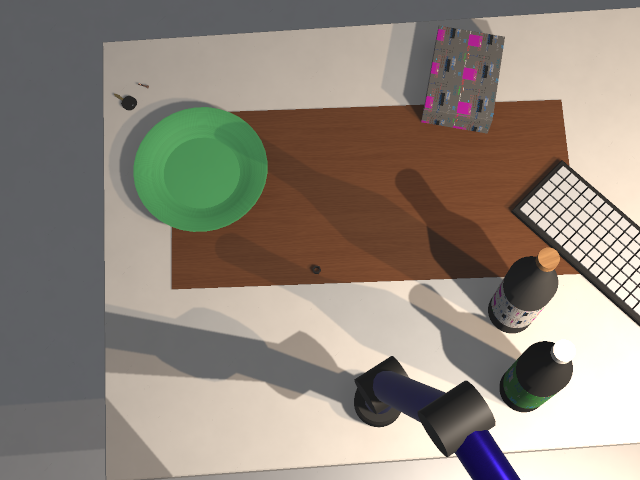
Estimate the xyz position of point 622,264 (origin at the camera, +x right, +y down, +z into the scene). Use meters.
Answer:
(0.502, 0.041, 1.699)

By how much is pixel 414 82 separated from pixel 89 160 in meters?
1.025

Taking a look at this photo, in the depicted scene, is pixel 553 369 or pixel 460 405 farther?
pixel 553 369

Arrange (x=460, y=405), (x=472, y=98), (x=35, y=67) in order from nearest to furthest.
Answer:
(x=460, y=405) < (x=472, y=98) < (x=35, y=67)

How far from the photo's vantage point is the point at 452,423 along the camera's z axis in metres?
1.116

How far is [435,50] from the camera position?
1.780 metres

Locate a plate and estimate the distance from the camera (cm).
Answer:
(200, 169), 176.8 cm

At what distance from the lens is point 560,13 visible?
1.866m

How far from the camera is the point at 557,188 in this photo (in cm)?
174.1

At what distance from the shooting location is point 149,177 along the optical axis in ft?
5.754

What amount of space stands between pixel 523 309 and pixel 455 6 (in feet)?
4.371

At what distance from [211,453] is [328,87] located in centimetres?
66.8

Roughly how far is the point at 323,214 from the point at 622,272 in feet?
1.666

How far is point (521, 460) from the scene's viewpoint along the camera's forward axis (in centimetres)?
230.1

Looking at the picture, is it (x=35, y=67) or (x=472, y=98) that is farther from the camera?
(x=35, y=67)

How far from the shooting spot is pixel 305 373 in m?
1.663

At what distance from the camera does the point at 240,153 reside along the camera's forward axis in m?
1.774

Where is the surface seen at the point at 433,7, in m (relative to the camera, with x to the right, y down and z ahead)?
(0.295, -0.604, 2.659)
